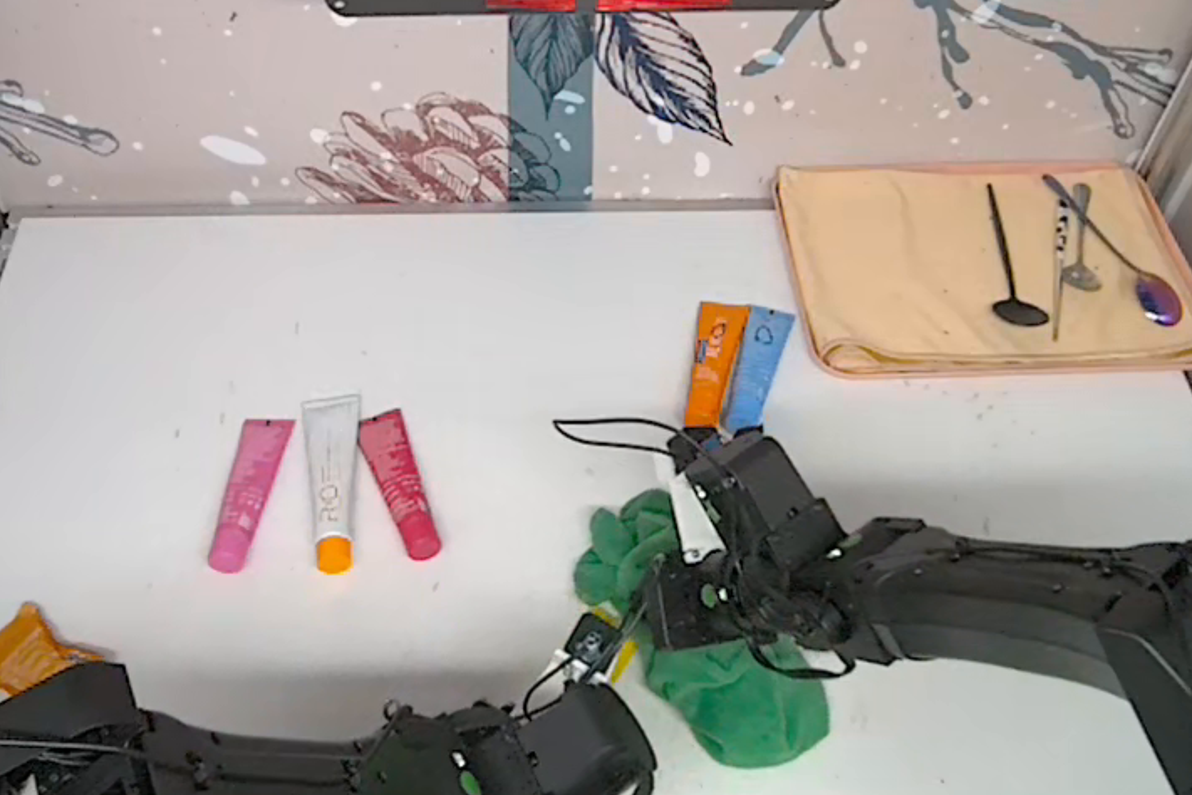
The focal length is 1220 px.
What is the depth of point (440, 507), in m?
1.00
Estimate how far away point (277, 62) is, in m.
1.15
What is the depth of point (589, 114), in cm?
121.7
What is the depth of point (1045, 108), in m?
1.23
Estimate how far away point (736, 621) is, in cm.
80.9
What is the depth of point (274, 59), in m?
1.15
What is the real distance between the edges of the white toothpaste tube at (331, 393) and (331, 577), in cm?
16.9
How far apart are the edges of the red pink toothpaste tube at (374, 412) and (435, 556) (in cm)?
14.2
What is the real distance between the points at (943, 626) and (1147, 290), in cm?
67.7
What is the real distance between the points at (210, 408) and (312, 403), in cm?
9.1
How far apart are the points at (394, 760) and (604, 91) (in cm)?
76.0
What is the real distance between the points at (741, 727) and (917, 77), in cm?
65.4
